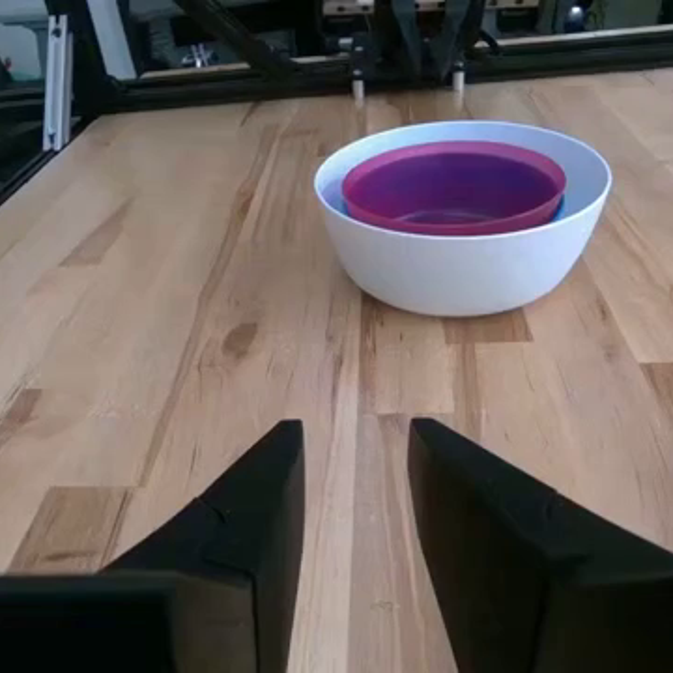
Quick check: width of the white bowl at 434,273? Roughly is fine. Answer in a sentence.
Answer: The white bowl at 434,273 measures 14 centimeters across.
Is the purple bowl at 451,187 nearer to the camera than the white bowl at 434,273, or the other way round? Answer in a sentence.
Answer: Between the white bowl at 434,273 and the purple bowl at 451,187, the one more in the foreground is the white bowl.
